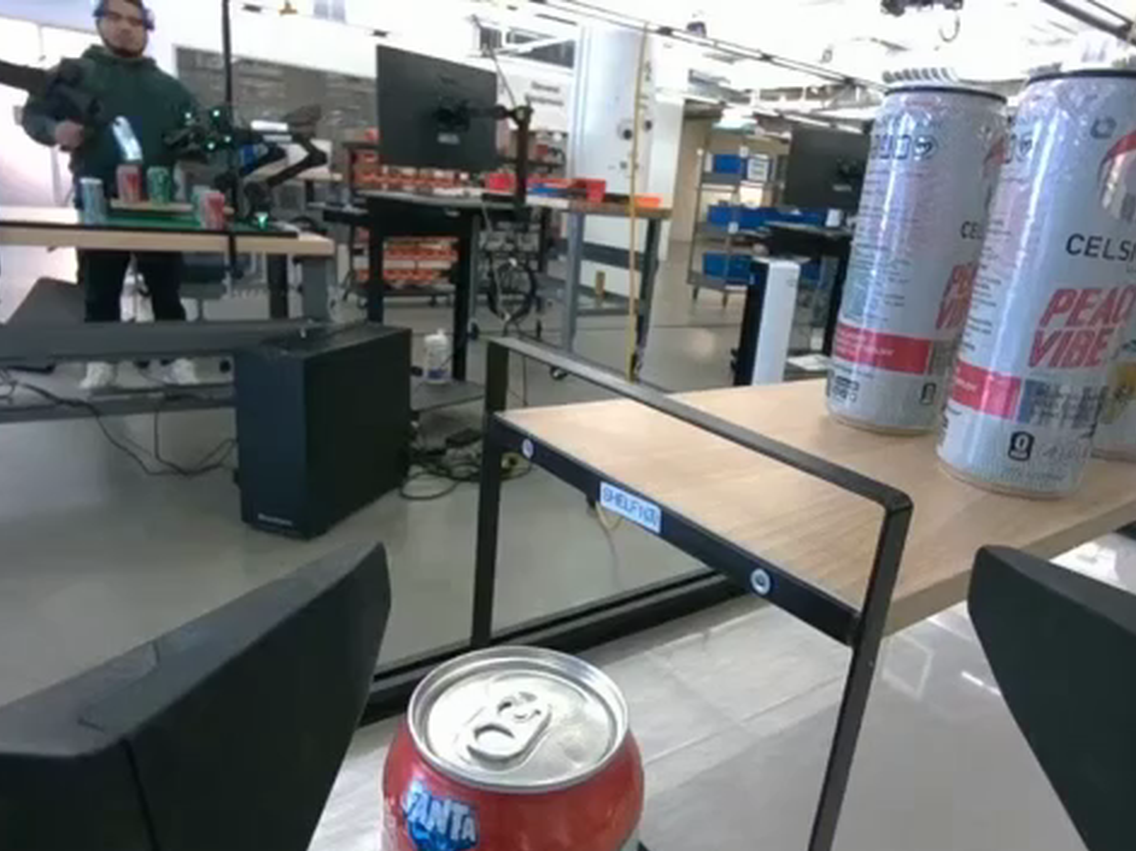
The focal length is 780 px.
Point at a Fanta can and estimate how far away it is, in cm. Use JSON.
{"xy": [510, 765], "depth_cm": 17.7}
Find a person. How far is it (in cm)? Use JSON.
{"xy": [119, 109], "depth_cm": 230.3}
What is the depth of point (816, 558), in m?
0.238
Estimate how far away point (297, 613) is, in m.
0.081
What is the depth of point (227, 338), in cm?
234.6
